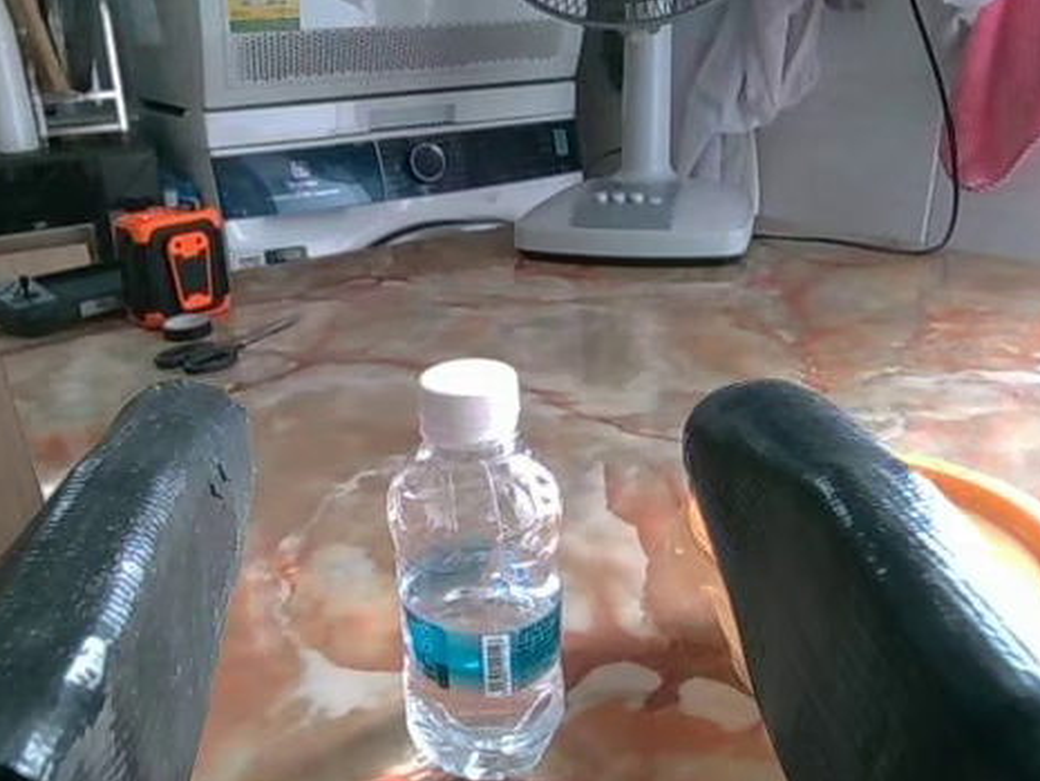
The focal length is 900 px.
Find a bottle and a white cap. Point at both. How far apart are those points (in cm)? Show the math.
Bottle: at (475, 504), depth ≈ 25.8 cm
White cap: at (468, 394), depth ≈ 25.0 cm
Offset in the image plane ≈ 3.2 cm
Depth offset = 25.8 − 25.0 = 0.8 cm
Straight-line distance = √(offset in the image plane² + depth offset²) = √(3.2² + 0.8²) = 3.3 cm
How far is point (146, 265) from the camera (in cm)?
74.0
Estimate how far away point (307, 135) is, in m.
1.12
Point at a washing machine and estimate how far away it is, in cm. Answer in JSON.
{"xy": [334, 68], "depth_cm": 111.0}
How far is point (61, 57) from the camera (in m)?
1.12
